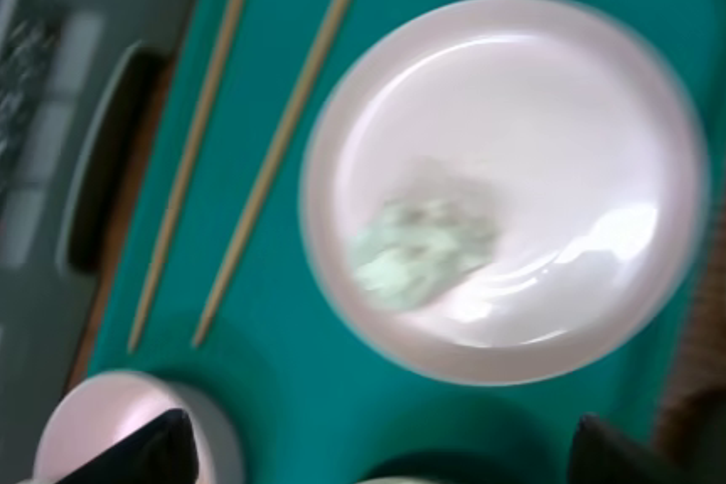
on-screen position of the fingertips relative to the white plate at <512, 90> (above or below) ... Below.
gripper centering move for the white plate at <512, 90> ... Right 6.6 cm and up 2.6 cm.
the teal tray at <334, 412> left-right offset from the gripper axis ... Left 2.5 cm.
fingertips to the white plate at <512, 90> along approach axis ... 21.1 cm.
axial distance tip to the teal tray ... 15.9 cm.
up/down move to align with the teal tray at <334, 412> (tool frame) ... Down 13.7 cm.
